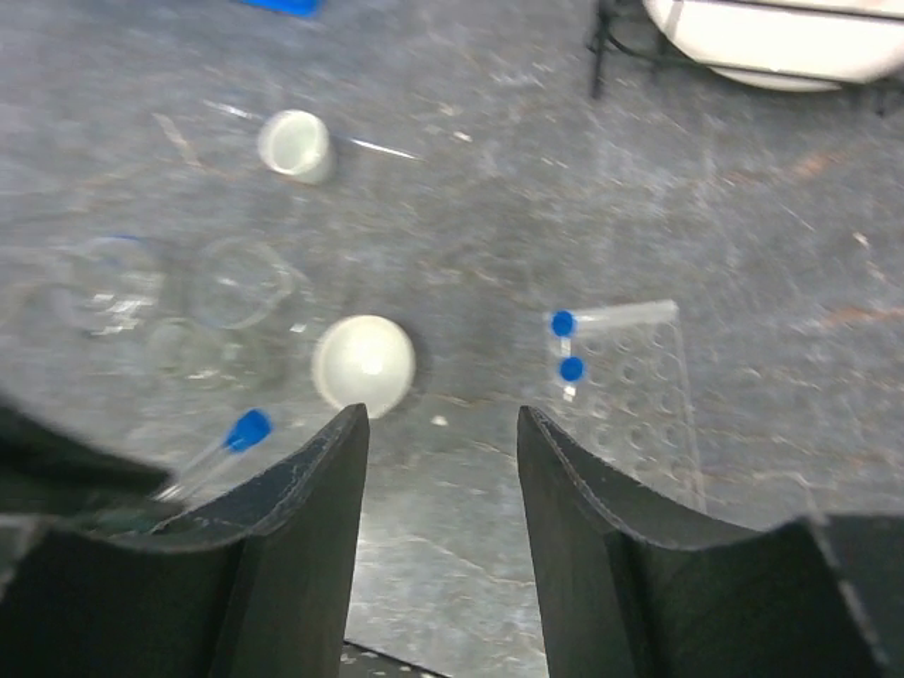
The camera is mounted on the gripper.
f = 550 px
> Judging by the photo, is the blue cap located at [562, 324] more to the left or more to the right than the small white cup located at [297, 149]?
Right
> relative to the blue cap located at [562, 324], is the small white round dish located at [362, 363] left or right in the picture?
Left
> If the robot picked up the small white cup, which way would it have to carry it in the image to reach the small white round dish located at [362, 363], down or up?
Down
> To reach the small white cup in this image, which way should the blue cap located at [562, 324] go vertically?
Up
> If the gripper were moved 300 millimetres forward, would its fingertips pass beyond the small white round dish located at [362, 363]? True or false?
True
